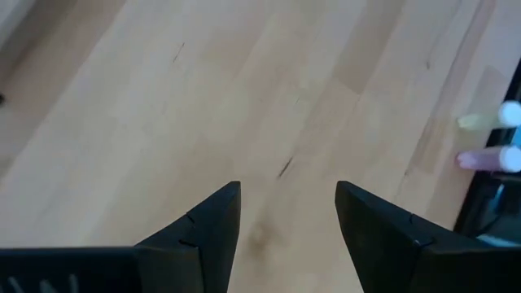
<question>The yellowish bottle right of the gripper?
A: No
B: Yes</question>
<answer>B: Yes</answer>
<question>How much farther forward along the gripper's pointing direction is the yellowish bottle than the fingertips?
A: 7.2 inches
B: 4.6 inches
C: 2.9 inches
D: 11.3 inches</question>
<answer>A: 7.2 inches</answer>
